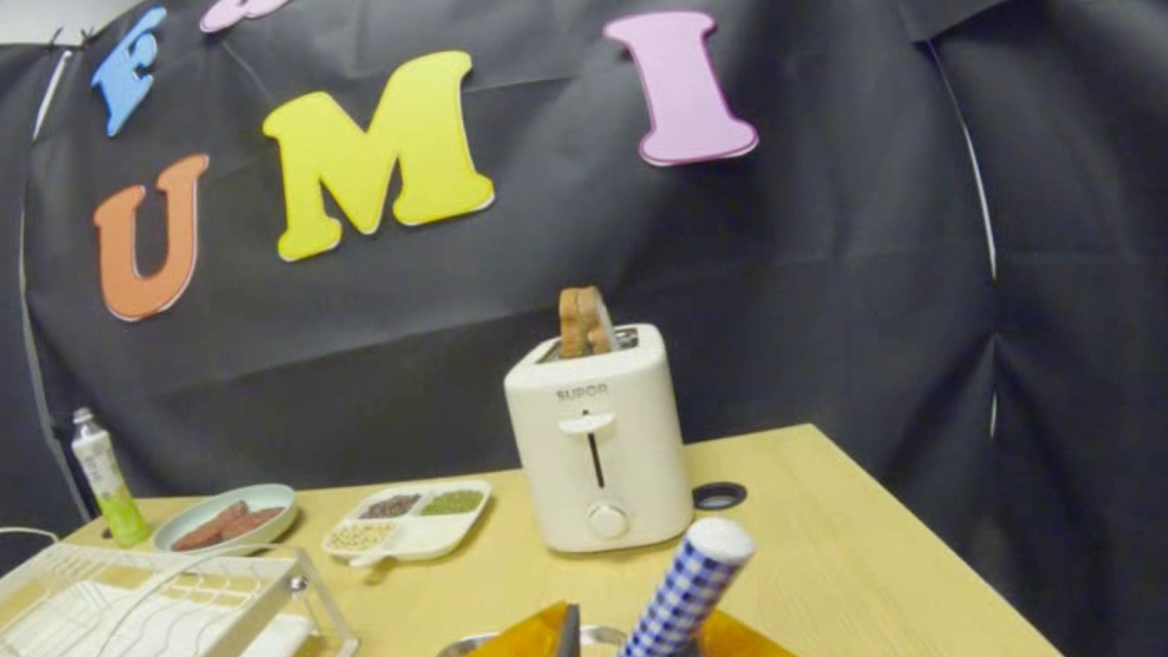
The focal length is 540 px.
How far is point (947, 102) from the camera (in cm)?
60.6
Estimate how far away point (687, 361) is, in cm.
73.2
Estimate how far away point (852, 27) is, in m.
0.592
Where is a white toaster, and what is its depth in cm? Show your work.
Position in the image: (592, 406)
Edge pixels: (521, 456), (678, 426)
Size in the image = √((678 - 521)² + (456 - 426)²) = 160 px
Physical size ≈ 11.9 cm
Distance from the camera = focal length × physical size / size in the image = 540 × 11.9 / 160 = 40.2 cm
